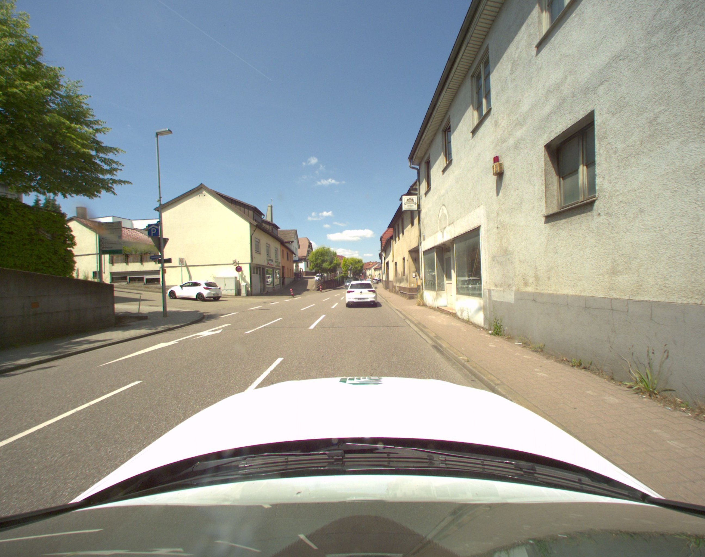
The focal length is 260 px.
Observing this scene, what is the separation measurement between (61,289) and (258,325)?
18.6 ft

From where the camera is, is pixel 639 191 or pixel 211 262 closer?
pixel 639 191

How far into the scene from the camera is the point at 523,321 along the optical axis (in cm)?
506

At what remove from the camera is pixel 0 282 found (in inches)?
257

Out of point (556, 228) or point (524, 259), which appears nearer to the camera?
point (556, 228)

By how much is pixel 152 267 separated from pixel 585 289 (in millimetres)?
31789

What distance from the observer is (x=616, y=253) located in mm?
3240

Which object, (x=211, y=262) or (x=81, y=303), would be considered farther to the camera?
(x=211, y=262)

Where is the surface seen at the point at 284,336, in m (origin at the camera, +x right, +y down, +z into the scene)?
(-1.93, 1.56, 7.04)

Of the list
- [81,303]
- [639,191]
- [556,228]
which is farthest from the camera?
[81,303]

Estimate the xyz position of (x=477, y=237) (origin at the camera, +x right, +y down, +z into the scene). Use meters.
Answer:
(3.17, -1.02, 6.98)

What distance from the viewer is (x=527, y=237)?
4932 millimetres

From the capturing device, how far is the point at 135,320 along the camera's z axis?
1041 cm

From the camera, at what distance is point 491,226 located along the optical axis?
6223mm

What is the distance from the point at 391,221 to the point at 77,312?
18.0 metres

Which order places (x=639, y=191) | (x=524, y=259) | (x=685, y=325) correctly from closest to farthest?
1. (x=685, y=325)
2. (x=639, y=191)
3. (x=524, y=259)

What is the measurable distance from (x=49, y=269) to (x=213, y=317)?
555cm

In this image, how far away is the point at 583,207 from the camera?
3700 millimetres

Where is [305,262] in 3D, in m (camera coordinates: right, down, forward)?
(-13.72, -3.64, 68.87)

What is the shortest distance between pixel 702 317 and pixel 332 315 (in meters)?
9.77

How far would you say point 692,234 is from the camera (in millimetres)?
2507

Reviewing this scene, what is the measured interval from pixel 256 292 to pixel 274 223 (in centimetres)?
1039

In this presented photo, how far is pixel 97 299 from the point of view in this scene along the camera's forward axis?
29.0 feet
